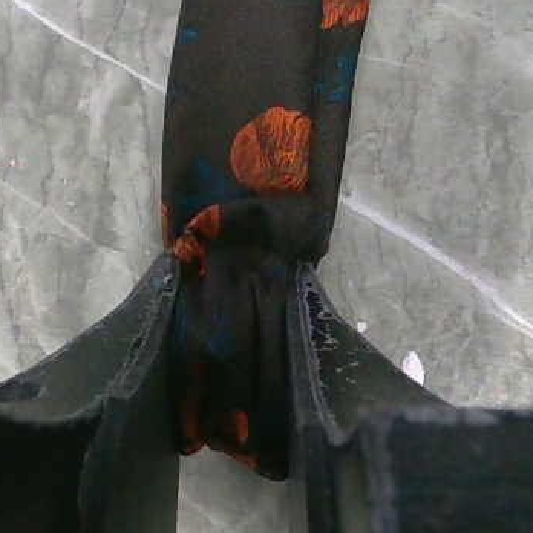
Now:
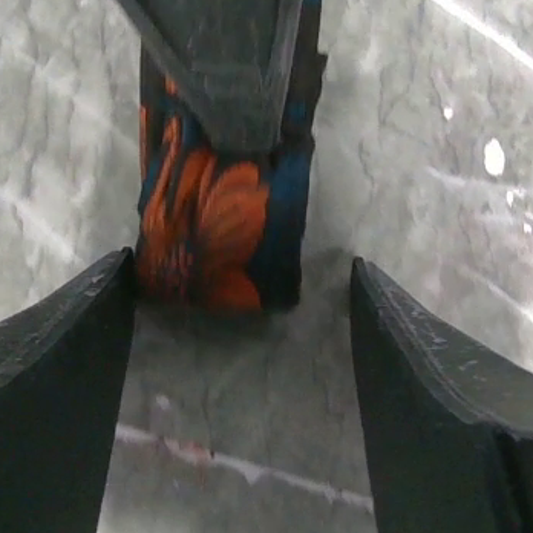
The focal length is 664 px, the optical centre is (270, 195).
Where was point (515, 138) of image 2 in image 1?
[435, 348]
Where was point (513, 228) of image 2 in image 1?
hidden
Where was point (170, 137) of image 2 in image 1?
moved
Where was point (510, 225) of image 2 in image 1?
hidden
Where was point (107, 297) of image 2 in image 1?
on the gripper
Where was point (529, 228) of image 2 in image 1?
hidden
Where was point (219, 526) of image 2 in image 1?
out of view
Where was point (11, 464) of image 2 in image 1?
on the gripper
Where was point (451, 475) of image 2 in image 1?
on the gripper
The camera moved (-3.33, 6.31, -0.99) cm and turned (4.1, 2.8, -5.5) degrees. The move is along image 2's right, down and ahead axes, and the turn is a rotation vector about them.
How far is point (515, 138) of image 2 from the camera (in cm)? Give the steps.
Same point in image 1: (435, 348)
Lens distortion: small
Without the rotation = (435, 348) rotated by (-4.1, -2.8, 5.5) degrees = (386, 411)
Disparity in y = 411 − 138 = 273 px
Pixels from centre = 411 − 195 = 216 px
Depth = (focal length × move down − pixels from centre × move ahead) ÷ disparity = (664 × 6.31 − 216 × (-0.99)) ÷ 273 = (4189.84 − (-213.84)) ÷ 273 = 4403.68 ÷ 273 = 16.1 cm
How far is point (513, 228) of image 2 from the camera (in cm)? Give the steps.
Same point in image 1: hidden, so can't triangulate
Depth by eye ≈ 15.7 cm
